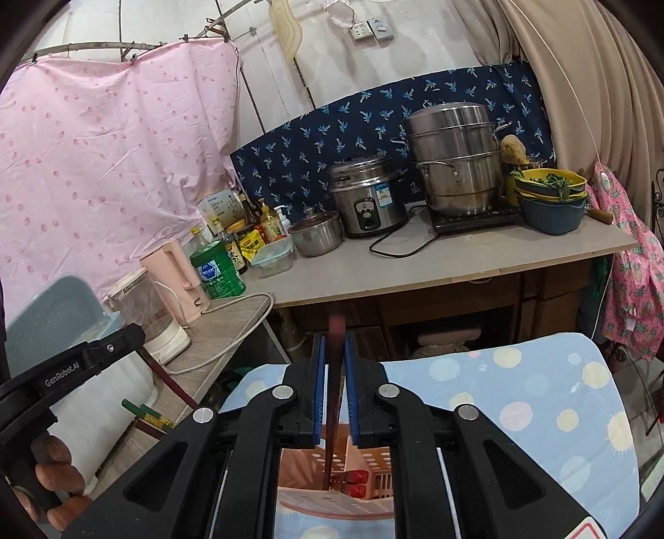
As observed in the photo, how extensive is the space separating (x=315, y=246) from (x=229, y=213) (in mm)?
517

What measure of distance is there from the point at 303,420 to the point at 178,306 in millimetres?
698

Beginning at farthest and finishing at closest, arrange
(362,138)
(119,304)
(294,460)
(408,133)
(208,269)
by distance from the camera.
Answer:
(362,138)
(208,269)
(408,133)
(119,304)
(294,460)

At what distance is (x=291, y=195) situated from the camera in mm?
1181

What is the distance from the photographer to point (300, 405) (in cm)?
7.5

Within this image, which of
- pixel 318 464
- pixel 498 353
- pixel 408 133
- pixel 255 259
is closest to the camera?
pixel 318 464

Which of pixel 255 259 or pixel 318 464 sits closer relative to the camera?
pixel 318 464

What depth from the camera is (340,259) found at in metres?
0.794

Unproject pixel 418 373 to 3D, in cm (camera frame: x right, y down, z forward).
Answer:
(13.4, 15.0, 37.3)

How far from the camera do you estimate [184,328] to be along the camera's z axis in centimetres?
65.2

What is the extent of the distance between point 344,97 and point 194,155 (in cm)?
66.7

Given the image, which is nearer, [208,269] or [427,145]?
[427,145]

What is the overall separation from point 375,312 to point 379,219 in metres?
0.299

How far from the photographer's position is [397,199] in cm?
82.2

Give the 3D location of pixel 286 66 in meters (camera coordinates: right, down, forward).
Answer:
(-0.225, -1.013, 0.906)

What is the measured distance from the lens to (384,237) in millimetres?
824

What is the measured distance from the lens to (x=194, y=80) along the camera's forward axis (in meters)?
0.756

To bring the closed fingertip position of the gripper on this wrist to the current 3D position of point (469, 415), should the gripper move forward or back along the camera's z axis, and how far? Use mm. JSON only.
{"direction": "back", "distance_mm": 68}

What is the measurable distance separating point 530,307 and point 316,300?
0.656m

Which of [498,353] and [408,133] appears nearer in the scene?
[498,353]

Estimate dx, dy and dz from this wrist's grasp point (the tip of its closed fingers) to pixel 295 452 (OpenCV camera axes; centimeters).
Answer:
(-3.9, 14.0, 8.6)

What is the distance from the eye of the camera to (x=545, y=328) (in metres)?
0.634

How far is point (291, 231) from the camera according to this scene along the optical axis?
86.1cm

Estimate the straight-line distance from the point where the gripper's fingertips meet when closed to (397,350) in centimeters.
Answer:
80.8

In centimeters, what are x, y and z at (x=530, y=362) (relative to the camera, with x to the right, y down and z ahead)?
(29.8, 12.8, 29.0)

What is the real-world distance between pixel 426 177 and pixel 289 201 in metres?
0.721

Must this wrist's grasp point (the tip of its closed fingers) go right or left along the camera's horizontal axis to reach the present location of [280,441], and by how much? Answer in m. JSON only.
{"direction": "left", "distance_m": 0.017}
